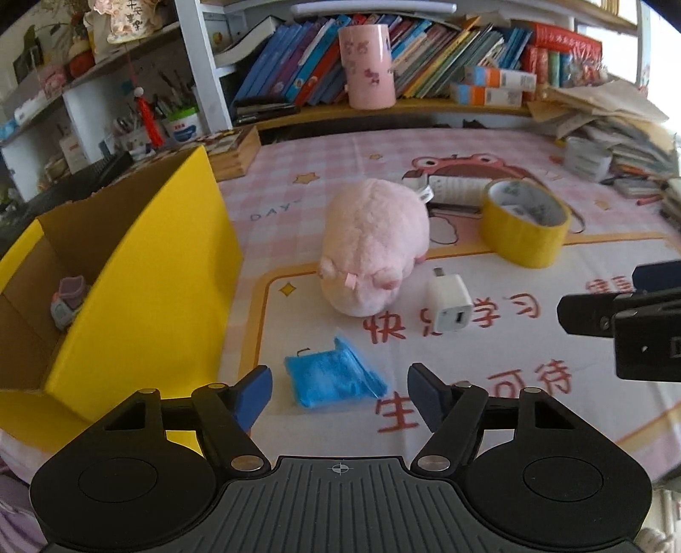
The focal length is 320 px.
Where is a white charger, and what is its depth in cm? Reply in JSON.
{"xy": [449, 302], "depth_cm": 19.2}
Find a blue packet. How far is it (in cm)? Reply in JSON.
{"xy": [334, 377], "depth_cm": 17.2}
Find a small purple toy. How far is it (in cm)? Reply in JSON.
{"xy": [68, 300], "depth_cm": 23.4}
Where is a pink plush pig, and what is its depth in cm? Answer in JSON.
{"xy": [375, 245], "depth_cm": 18.7}
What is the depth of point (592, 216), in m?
0.282
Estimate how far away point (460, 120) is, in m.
0.700
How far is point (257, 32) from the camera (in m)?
0.409
